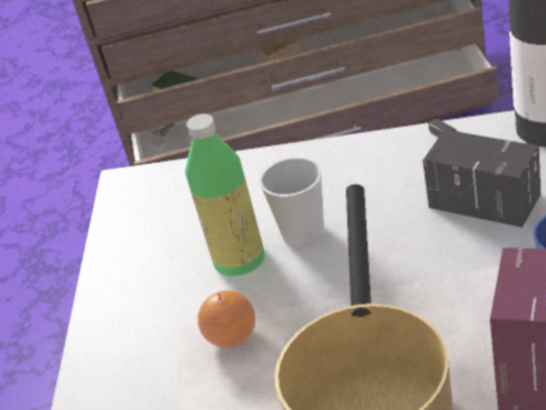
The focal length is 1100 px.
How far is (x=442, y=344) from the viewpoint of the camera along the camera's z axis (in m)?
1.06

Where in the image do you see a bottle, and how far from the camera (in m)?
(222, 201), 1.274 m

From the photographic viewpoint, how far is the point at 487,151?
51.77 inches

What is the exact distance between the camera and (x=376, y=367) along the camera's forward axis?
117.8cm

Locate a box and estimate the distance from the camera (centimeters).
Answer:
(530, 342), 98.4 centimeters

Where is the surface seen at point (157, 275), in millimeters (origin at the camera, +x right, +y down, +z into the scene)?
(-143, 87, 1375)

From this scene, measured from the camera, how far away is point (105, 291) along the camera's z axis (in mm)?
1370

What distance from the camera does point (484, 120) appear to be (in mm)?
1494

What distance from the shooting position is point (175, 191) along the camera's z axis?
1503 mm

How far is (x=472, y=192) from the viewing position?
131.7 centimetres

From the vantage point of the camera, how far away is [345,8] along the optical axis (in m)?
2.47
